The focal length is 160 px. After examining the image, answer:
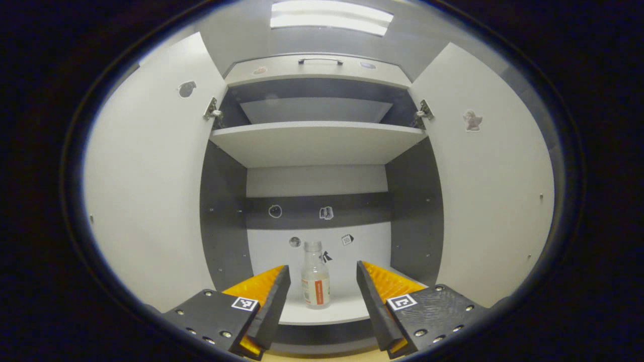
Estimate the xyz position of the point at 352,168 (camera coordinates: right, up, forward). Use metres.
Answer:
(0.111, 0.064, 0.566)

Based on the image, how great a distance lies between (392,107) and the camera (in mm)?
436

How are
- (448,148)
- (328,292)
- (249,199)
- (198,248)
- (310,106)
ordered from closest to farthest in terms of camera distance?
(198,248) → (448,148) → (328,292) → (310,106) → (249,199)

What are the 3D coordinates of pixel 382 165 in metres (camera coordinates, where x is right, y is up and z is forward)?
(0.229, 0.081, 0.580)

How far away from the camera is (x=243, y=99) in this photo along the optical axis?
1.192 feet

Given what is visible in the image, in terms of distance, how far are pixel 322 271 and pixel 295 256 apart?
20.9 cm

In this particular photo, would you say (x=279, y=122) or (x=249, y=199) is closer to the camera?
(x=279, y=122)

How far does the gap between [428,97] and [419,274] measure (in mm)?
530

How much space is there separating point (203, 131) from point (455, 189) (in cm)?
51.6

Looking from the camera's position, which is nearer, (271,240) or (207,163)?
(207,163)

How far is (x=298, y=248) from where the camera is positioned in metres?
0.491

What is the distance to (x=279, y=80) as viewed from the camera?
315 millimetres

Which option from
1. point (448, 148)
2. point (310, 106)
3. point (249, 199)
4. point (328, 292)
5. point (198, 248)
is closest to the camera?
point (198, 248)

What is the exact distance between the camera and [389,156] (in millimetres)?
487

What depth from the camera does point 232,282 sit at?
0.990ft

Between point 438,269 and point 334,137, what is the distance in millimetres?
438

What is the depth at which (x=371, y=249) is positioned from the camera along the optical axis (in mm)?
512

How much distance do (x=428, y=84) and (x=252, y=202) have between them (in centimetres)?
65.3

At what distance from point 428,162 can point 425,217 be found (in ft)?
0.522

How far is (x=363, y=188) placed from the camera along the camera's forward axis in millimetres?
553

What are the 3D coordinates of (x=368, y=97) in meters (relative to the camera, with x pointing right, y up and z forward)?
(0.138, 0.292, 0.400)

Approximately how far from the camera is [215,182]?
1.038ft

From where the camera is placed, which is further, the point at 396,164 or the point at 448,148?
the point at 396,164
